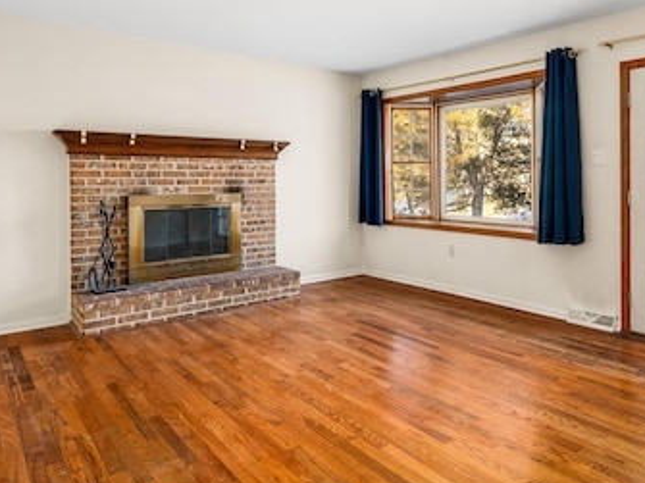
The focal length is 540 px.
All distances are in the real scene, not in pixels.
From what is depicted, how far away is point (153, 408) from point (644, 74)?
3.81m

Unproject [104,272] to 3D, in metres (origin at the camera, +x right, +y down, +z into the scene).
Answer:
(-1.74, 0.22, 4.97)

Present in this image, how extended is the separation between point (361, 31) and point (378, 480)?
3486 millimetres

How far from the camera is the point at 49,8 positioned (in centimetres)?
427

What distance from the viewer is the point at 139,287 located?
16.0ft

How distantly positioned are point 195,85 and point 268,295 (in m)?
2.10

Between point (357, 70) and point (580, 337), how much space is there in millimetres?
3762

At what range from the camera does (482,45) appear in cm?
474

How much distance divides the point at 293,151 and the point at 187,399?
3.34m

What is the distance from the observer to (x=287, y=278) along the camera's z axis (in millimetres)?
5415

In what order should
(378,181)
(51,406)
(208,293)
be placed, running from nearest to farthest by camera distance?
(51,406), (208,293), (378,181)

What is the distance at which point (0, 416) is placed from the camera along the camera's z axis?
316cm

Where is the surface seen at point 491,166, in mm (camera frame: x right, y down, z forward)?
(1687, -743, 5113)

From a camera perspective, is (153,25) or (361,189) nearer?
(153,25)

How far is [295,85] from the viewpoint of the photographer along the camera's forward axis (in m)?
5.87

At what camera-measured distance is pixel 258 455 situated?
8.33 feet

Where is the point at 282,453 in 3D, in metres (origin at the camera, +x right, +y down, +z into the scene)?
(-0.15, 0.90, 2.54)

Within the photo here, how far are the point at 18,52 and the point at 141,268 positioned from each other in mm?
1943

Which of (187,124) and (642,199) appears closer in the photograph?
(642,199)

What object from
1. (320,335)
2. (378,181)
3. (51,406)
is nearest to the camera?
(51,406)

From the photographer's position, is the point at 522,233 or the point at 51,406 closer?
the point at 51,406

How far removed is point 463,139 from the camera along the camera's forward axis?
5.40 metres

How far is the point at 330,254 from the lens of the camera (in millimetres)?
6344
